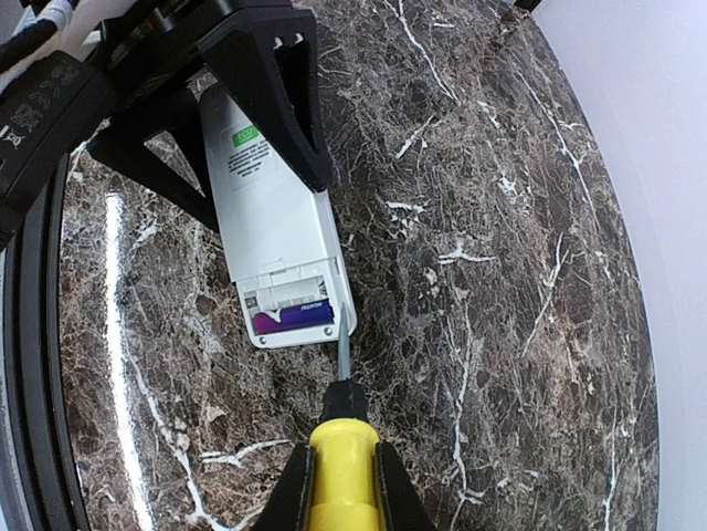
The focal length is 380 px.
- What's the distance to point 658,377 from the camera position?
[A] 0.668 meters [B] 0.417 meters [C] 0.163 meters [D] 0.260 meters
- B
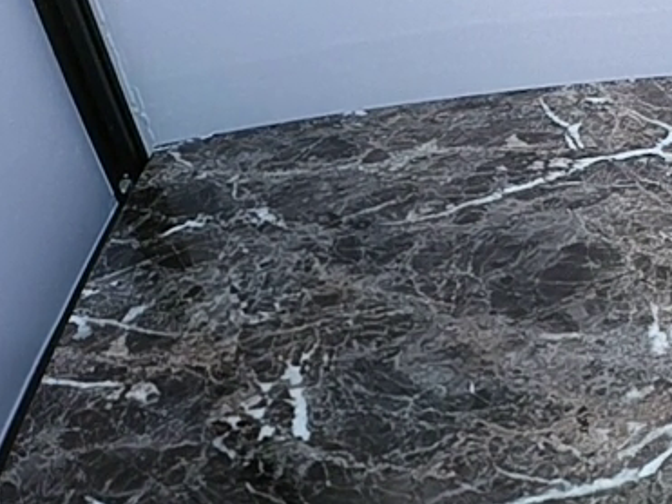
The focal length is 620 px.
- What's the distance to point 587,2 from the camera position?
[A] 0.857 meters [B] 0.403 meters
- B
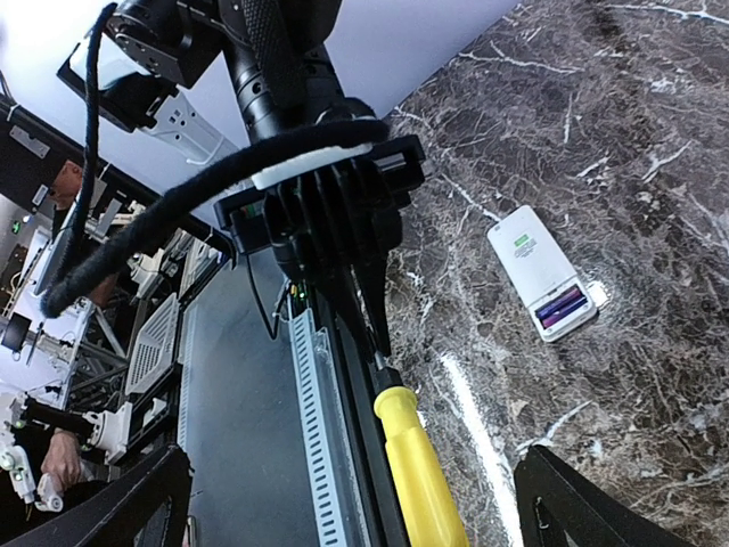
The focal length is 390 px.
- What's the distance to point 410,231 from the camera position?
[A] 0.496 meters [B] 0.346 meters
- A
